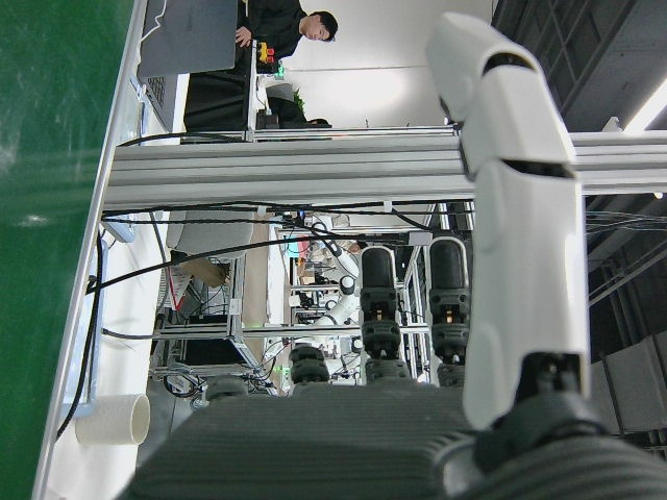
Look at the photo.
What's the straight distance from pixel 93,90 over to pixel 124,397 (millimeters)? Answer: Roughly 661 mm.
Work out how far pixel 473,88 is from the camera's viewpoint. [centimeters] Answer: Pixel 473,88 sits about 9.4 cm away.
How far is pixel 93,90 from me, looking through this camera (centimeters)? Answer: It's 31.6 cm away.
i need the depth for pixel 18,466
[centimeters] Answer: Pixel 18,466 sits about 23.2 cm away.
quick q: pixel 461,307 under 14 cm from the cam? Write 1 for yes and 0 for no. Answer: 0
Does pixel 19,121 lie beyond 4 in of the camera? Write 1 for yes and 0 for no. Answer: 1
